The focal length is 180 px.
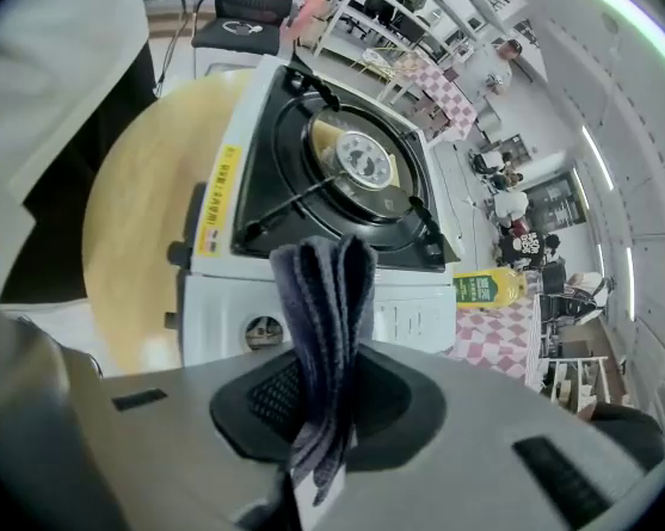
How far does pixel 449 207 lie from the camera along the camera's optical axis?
6.190 feet

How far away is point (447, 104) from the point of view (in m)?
1.075

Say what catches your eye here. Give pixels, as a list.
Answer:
- bottle (490,288)
- stove (340,176)
- cloth (325,295)

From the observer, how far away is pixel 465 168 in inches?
97.80

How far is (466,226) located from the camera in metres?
2.041

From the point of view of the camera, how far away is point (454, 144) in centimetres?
250.2

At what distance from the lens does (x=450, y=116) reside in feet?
3.724

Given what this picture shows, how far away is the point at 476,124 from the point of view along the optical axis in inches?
146.95

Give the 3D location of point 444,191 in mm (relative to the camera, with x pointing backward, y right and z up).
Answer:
(-1898, 1395, 892)

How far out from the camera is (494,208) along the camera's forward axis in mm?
2517

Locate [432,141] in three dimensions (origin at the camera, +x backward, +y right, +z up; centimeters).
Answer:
(-144.0, 103.2, 124.2)
